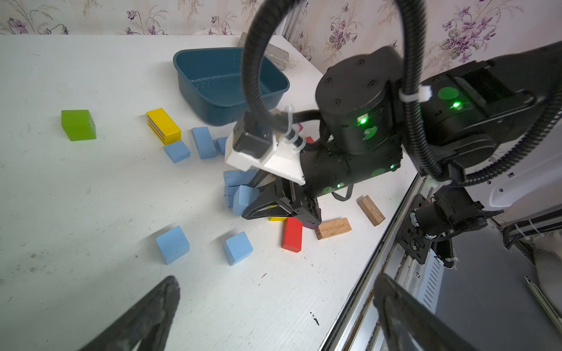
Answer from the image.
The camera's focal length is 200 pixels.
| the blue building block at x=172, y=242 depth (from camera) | 24.9 centimetres |
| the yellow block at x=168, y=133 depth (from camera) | 33.0 centimetres |
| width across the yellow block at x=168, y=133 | 3.5 centimetres |
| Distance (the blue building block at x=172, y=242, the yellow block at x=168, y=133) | 17.2 centimetres |
